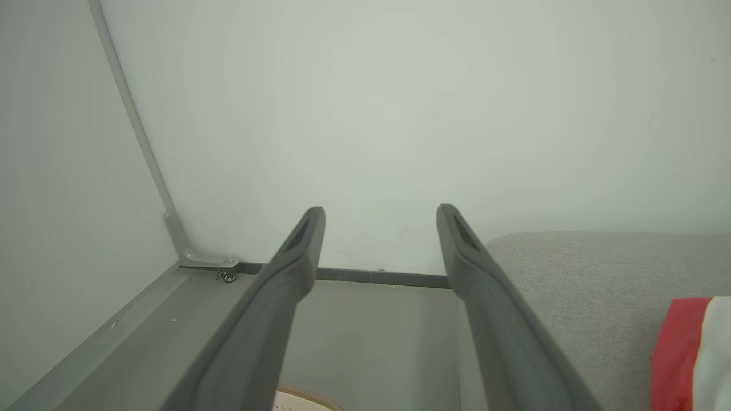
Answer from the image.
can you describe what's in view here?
two grey gripper fingers reach up from the bottom of the frame in front of a plain white wall. below is a greyish surface with a metal bracket on the left and the edge of something round and tan near the bottom. on the right there's a grey padded-looking block with a red and white item in front of it.
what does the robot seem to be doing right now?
it's hard to tell, since the gripper is open and isn't holding anything.
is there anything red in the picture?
yes, there's a red and white item at the right edge.
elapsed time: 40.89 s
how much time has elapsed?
40.89 s
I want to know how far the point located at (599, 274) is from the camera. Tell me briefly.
It's 349 mm away.
